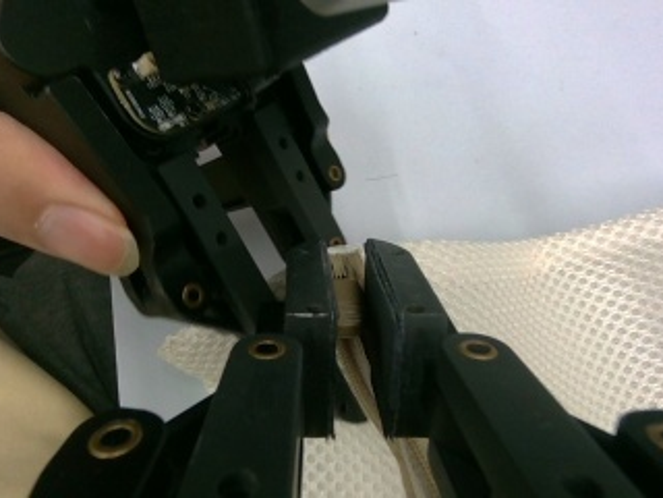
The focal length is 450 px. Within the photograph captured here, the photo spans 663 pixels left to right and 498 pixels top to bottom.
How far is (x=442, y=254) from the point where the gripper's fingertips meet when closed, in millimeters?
72

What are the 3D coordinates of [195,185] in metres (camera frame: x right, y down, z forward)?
(-0.027, -0.013, 0.090)

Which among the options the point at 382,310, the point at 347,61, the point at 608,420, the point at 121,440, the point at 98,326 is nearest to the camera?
the point at 121,440

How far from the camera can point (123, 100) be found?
0.267ft

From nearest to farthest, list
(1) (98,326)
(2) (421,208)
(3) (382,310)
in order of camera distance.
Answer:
(3) (382,310) → (2) (421,208) → (1) (98,326)

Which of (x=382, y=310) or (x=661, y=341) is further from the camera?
(x=661, y=341)

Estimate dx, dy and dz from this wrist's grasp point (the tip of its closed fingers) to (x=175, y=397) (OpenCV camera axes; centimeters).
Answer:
(-5.8, 4.6, 4.4)

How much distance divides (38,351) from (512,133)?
10.64 inches

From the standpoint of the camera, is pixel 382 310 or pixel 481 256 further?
pixel 481 256

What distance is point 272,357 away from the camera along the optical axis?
7.9 cm

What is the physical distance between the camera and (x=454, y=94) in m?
0.206

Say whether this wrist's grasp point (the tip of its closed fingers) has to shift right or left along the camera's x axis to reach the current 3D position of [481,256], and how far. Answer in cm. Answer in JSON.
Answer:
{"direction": "right", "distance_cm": 5.4}

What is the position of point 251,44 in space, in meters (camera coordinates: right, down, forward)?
(-0.014, -0.035, 0.076)

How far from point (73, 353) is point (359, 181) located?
18.8 cm

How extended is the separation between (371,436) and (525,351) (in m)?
0.062

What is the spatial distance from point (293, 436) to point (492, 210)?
0.491 feet

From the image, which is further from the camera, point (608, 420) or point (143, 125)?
point (608, 420)

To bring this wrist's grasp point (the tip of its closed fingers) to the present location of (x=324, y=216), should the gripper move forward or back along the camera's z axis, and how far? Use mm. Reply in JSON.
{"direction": "forward", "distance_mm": 30}

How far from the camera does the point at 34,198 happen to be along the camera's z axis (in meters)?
0.075

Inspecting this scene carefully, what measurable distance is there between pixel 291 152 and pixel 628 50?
185 mm

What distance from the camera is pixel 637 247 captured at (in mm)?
160

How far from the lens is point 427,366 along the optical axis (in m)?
0.087

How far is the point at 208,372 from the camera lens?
0.157 m

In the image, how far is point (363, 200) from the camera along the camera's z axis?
187 millimetres

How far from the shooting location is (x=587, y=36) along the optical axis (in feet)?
0.717

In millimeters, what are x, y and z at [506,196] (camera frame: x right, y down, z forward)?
(72, -22, 189)

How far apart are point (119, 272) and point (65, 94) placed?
0.033m
